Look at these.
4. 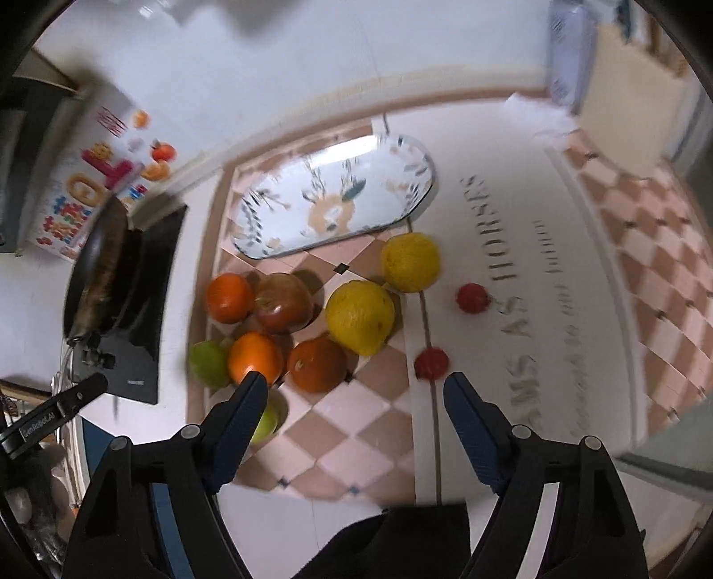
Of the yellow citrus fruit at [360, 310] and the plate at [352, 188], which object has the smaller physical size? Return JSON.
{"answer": "yellow citrus fruit"}

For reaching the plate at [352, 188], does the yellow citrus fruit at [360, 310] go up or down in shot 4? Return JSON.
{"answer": "up"}

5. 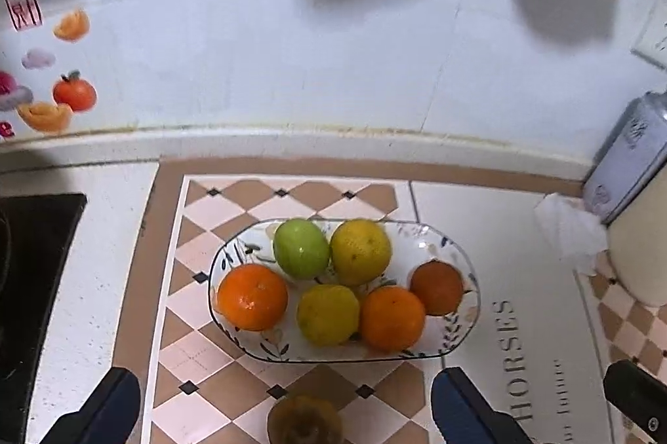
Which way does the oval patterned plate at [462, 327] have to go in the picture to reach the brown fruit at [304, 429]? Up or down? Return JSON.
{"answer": "down"}

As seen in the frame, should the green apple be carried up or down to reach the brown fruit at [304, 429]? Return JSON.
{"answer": "down"}

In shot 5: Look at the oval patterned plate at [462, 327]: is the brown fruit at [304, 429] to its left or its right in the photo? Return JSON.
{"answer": "left"}

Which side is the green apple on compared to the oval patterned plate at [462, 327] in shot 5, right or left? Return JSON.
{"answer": "left"}

